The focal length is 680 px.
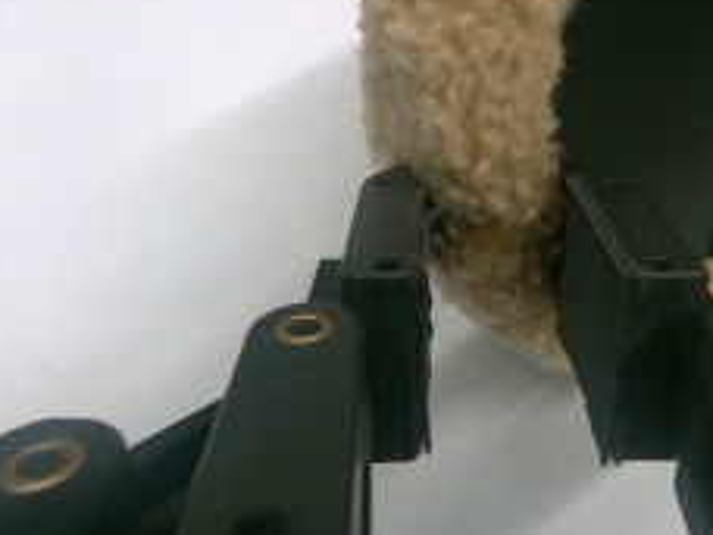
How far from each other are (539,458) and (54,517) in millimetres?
109

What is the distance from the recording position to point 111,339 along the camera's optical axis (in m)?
0.16

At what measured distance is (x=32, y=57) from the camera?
201 mm

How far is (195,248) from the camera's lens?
0.17m

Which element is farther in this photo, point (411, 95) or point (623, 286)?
point (411, 95)

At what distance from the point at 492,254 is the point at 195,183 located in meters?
0.10

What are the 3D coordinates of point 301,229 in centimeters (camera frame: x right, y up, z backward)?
(-1.3, 0.9, -17.3)

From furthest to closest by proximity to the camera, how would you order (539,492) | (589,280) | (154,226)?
(154,226), (539,492), (589,280)

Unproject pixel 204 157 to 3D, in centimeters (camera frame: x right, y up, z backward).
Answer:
(-3.9, 2.9, -18.4)

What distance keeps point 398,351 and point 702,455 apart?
0.04 meters

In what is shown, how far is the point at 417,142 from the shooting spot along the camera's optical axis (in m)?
0.10

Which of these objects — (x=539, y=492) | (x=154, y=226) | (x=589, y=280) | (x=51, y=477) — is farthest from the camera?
(x=154, y=226)

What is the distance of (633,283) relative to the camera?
0.08 meters

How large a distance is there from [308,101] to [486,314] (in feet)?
0.32

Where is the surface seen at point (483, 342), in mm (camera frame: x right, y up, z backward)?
(30, -17, -157)

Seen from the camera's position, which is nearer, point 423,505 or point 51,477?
point 51,477

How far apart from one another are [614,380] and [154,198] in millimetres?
131

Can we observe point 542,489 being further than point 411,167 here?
Yes

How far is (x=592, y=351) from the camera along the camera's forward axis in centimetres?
8.9

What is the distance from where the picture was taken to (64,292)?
16.9cm

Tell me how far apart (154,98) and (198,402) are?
0.09m

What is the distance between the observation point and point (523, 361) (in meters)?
0.15

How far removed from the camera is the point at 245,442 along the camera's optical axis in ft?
0.21
